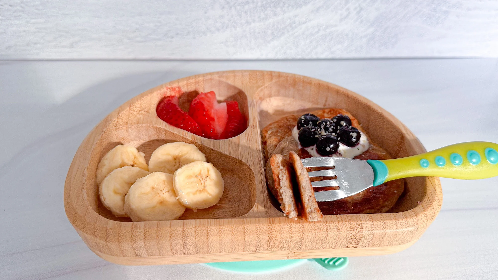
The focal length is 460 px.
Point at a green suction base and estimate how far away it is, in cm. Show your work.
Location: (277, 264)
Opposite edges: (205, 263), (348, 261)
Size in pixels = sqrt((348 - 205)^2 + (263 - 261)^2) = 143 px
Actual size: about 8.0 cm
Distance = focal length * actual size / size in pixels = 460 * 8.0 / 143 = 25.7 cm
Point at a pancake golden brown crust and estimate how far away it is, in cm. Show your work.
Location: (348, 203)
Opposite edges: (271, 123), (393, 204)
Size in pixels = sqrt((393 - 271)^2 + (204 - 123)^2) = 146 px
Actual size: about 8.6 cm
Distance = focal length * actual size / size in pixels = 460 * 8.6 / 146 = 27.1 cm
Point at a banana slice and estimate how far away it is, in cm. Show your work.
Location: (153, 198)
Opposite edges: (124, 201), (175, 197)
Size in pixels = sqrt((175 - 124)^2 + (201 - 197)^2) = 51 px
Actual size: about 2.8 cm
Distance = focal length * actual size / size in pixels = 460 * 2.8 / 51 = 25.3 cm
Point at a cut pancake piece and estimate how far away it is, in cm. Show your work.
Location: (305, 190)
Opposite edges: (292, 150), (314, 220)
Size in pixels = sqrt((314 - 292)^2 + (220 - 150)^2) = 73 px
Actual size: about 3.6 cm
Distance = focal length * actual size / size in pixels = 460 * 3.6 / 73 = 22.7 cm
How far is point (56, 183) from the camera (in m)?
0.306
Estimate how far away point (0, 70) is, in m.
0.412
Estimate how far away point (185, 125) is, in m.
0.298
